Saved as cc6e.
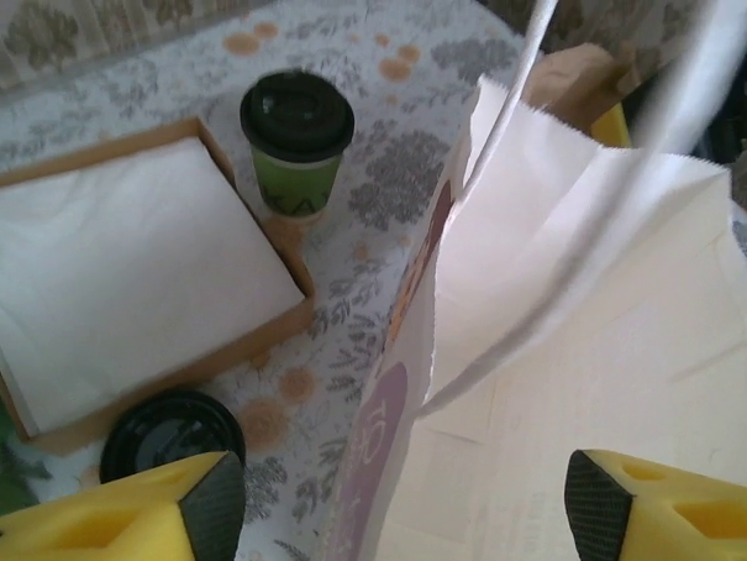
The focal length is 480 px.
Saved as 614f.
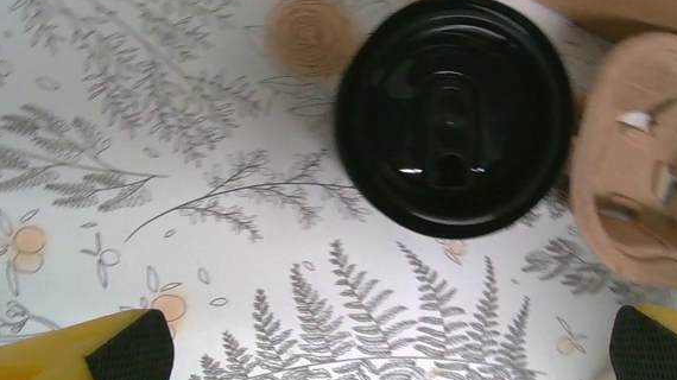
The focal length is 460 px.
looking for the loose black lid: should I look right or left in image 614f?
right
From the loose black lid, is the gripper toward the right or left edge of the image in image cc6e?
right
